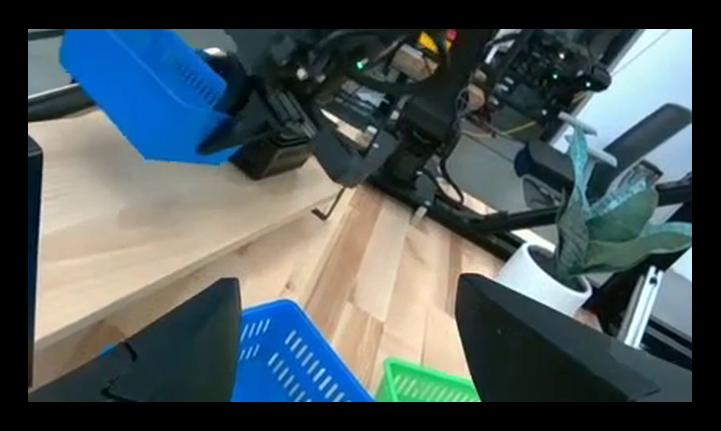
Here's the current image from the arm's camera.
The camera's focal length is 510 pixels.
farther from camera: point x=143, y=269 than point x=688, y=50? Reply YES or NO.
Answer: NO
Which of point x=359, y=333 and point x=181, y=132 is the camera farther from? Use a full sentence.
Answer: Comparing point x=359, y=333 with point x=181, y=132, the object at greater depth is point x=359, y=333.
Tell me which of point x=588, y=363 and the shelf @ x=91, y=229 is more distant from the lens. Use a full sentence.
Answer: Between point x=588, y=363 and the shelf @ x=91, y=229, the greater distance from the camera belongs to the shelf @ x=91, y=229.
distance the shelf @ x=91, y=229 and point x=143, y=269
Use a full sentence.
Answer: The direct distance between the shelf @ x=91, y=229 and point x=143, y=269 works out to 4.9 cm.
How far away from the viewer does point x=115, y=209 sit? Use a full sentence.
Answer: Point x=115, y=209 is at a depth of 37.5 cm.
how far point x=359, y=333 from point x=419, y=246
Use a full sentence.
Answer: The vector from point x=359, y=333 to point x=419, y=246 has a length of 23.2 cm.
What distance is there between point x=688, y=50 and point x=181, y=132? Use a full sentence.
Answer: The estimated distance from point x=181, y=132 to point x=688, y=50 is 466.0 cm.
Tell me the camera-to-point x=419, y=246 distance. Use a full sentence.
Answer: The z-distance from the camera to point x=419, y=246 is 69.7 cm.
